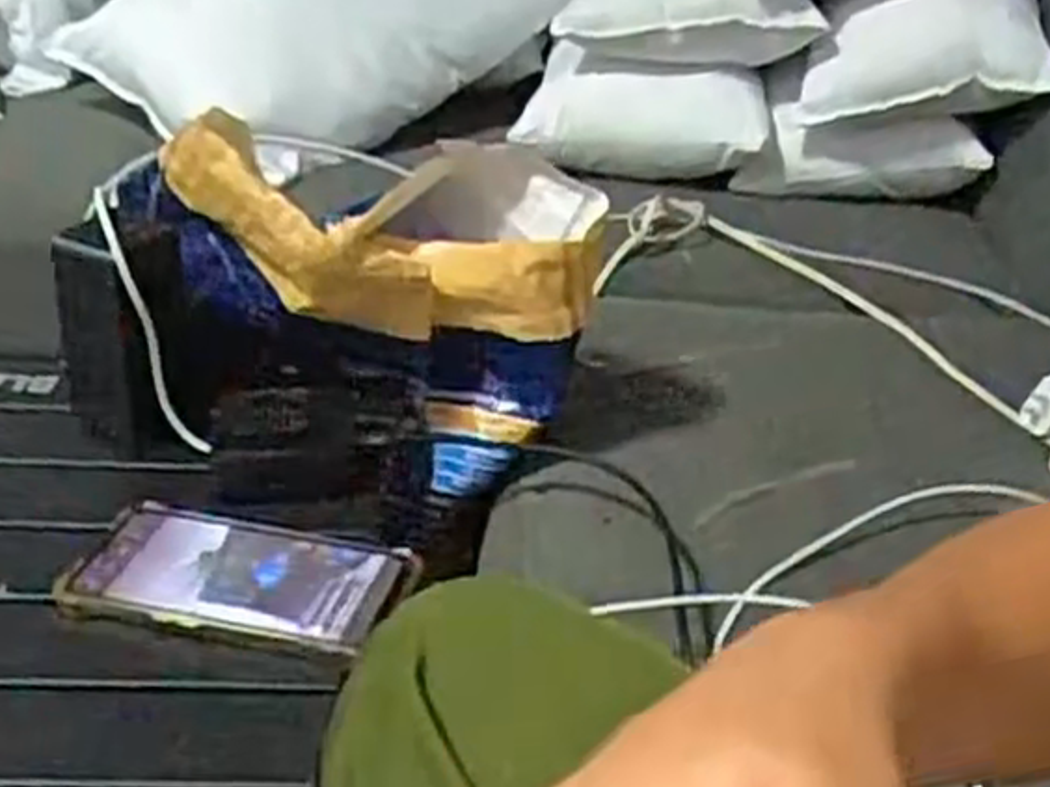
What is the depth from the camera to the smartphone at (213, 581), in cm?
64.2
